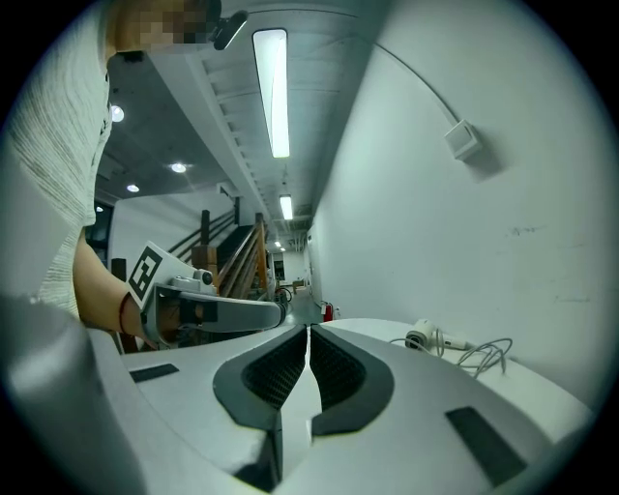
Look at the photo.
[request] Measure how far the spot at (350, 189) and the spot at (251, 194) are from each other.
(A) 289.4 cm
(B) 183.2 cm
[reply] B
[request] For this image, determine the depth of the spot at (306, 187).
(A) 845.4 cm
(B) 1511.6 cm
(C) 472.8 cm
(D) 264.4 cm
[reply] D
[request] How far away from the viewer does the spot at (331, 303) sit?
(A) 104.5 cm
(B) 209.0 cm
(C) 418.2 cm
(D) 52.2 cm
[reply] B
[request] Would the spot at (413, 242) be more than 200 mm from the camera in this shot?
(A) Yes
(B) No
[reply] A
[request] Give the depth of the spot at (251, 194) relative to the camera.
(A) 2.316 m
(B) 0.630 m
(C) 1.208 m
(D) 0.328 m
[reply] A
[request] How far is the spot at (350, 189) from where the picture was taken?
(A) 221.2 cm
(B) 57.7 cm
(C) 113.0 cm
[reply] C
